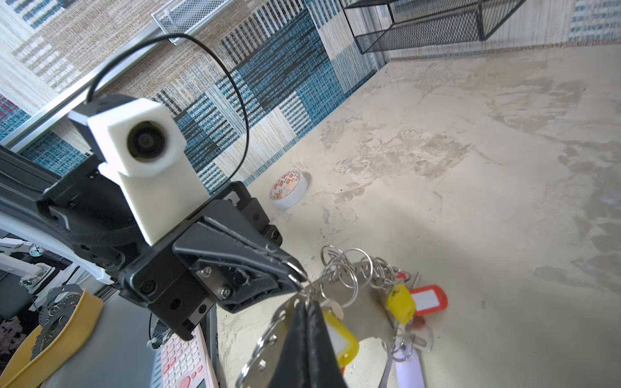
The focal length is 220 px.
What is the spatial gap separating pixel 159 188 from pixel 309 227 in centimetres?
28.3

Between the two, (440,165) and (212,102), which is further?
(212,102)

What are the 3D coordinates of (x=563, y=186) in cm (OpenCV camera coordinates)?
(27.0, -0.5, 22.9)

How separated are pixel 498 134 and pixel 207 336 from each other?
0.538 metres

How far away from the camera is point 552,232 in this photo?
0.211 m

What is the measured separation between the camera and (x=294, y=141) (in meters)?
0.733

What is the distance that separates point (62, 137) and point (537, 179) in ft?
2.904

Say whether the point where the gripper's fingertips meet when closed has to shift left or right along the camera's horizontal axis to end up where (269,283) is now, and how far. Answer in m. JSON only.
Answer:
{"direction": "left", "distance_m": 0.021}

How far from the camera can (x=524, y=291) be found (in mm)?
196

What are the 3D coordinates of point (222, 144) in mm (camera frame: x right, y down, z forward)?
(-255, -130, 653)

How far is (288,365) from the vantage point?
6.2 centimetres

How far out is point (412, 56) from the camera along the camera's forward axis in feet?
2.008

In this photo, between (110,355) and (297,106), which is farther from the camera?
(297,106)

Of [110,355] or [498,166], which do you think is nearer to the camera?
[498,166]

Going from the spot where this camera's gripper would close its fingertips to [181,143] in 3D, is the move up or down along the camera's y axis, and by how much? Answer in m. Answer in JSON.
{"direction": "up", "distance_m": 0.077}

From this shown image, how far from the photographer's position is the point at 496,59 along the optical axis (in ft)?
1.361

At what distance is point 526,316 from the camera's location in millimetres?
185

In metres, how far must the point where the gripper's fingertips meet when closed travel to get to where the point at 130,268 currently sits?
0.112

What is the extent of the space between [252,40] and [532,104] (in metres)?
0.599

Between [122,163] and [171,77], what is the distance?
56.1 cm

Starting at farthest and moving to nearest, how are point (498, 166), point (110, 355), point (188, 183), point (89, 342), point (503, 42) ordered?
point (89, 342) > point (110, 355) > point (503, 42) > point (498, 166) > point (188, 183)

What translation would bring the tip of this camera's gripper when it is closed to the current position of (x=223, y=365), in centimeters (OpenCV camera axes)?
(-11.9, 18.4, 21.9)

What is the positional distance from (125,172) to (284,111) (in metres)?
0.612

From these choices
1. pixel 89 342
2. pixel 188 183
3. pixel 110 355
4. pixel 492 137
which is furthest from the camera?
pixel 89 342

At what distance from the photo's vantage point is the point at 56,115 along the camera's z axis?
1.558ft

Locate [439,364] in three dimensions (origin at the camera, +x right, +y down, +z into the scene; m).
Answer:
(0.119, 0.146, 0.195)

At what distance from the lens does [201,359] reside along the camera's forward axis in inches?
12.51
